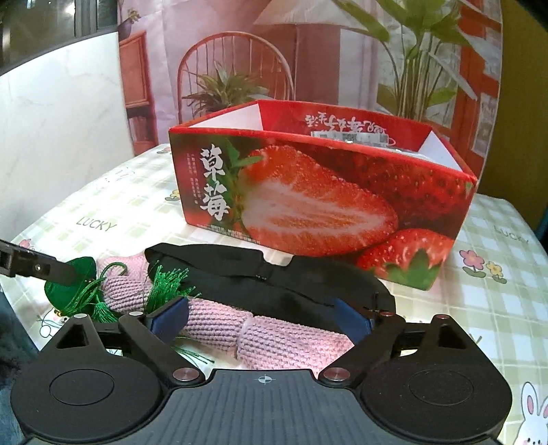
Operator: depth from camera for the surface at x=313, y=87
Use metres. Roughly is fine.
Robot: 0.54 metres
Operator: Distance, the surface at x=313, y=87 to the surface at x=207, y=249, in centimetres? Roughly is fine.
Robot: 51 centimetres
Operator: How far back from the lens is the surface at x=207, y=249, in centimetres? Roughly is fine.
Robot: 26 centimetres
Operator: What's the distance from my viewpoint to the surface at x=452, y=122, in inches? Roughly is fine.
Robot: 16 inches
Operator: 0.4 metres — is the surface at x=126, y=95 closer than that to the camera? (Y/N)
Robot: N
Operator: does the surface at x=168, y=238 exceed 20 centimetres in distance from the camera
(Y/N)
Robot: Y
